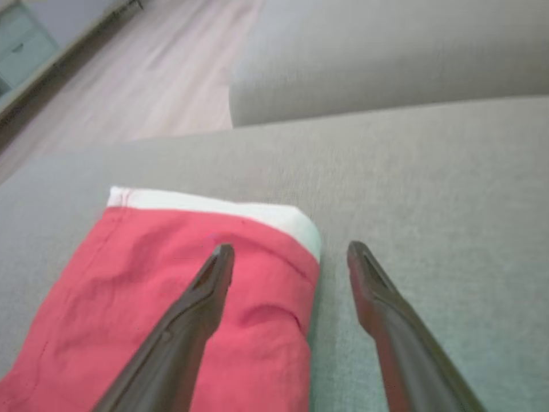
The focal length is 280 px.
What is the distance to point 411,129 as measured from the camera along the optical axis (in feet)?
0.783

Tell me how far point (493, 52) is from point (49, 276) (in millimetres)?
548

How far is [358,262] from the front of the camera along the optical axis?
9.6 cm

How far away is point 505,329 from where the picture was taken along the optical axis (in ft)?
0.411

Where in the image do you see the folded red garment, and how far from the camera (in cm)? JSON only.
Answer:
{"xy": [108, 286], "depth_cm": 15.4}

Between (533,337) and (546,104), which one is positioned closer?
(533,337)

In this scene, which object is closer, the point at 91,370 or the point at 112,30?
the point at 91,370

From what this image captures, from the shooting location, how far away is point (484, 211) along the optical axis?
0.167m

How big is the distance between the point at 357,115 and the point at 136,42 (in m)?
2.304

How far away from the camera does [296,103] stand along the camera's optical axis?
1.487ft

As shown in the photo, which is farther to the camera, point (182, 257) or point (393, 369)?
point (182, 257)

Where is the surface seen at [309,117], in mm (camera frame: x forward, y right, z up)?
(456, 56, 139)

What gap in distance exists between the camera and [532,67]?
335 millimetres

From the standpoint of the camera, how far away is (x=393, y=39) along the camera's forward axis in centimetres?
38.8

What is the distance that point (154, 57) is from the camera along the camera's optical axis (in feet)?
5.672

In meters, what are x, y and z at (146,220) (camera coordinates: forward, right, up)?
(0.173, -0.078, -0.009)

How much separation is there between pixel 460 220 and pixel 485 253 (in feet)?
0.082

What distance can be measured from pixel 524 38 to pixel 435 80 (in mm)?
106
